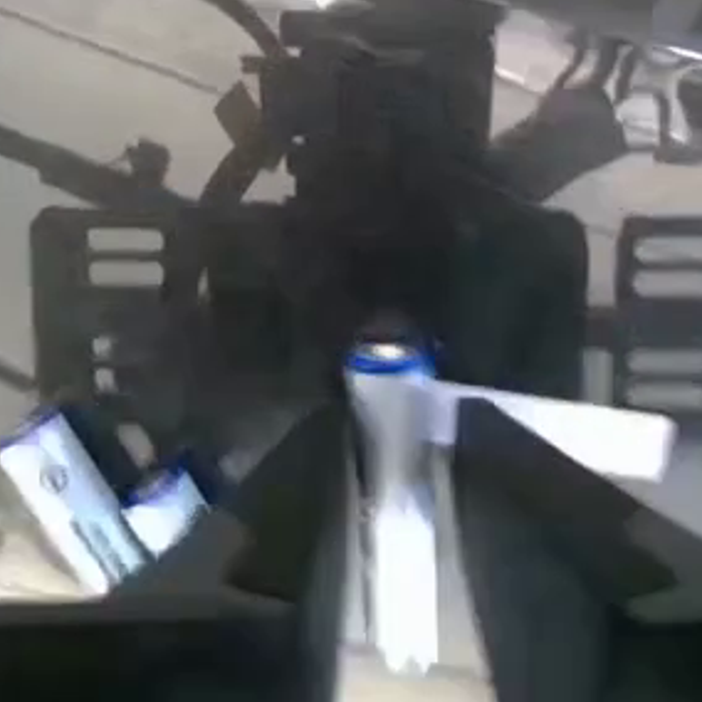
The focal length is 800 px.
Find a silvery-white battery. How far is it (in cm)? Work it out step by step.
Pixel: (65, 490)
Edges: (40, 523), (104, 480)
Span in pixels = √((104 - 40)² + (523 - 480)²) = 77 px
True span ≈ 1.2 cm
Distance from the camera = focal length · true span / span in pixels = 800 · 1.2 / 77 = 12.5 cm
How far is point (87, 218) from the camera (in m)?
0.121
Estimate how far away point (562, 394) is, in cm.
12.2
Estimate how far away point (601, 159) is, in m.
0.113
